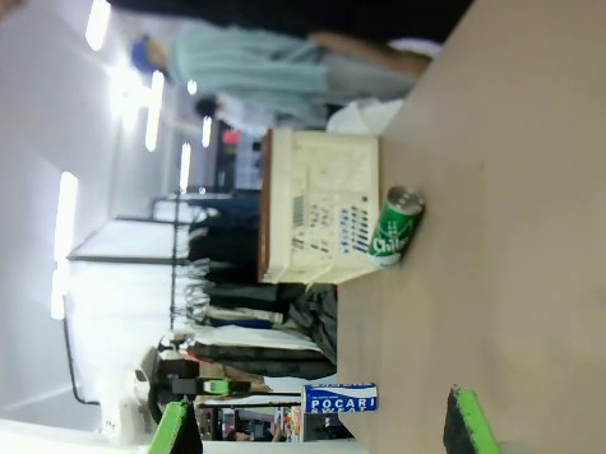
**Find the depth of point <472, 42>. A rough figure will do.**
roughly 19 in

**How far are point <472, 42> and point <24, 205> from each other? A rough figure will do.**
roughly 112 in

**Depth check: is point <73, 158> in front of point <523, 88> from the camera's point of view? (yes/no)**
no

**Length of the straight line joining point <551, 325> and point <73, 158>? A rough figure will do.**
roughly 137 in

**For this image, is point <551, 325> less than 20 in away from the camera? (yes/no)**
yes

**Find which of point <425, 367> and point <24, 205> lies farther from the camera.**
point <24, 205>

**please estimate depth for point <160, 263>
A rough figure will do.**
roughly 92 in

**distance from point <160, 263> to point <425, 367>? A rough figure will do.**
roughly 78 in

